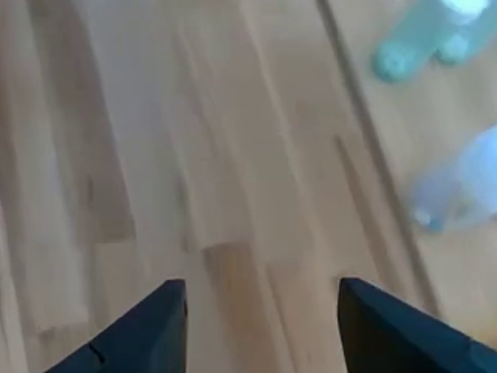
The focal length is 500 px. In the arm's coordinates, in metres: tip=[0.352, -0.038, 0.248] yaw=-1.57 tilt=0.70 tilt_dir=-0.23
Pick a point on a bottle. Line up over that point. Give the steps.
Bottle: at (452, 2)
Going straight down, the gripper lands at: (169, 352)
Error right in the image ≈ 0.099 m
Error up in the image ≈ 0.138 m
Image right, in the arm's axes = (cos(yaw), sin(yaw)) = (cos(-1.57), sin(-1.57)) = (0.001, -1.000)
Image up, in the arm's axes = (-sin(yaw), cos(yaw)) = (1.000, 0.001)
Move = error right × image right + error up × image up = 0.099 × (0.001, -1.000) + 0.138 × (1.000, 0.001) = (0.138, -0.099) m
New position = tip + move = (0.352, -0.038) + (0.138, -0.099) = (0.490, -0.137) m
Distance to move = √(0.138² + (-0.099)²) = 0.170 m
Lined up before the move (within 0.02 m)? 0.170 ≥ 0.02, so no
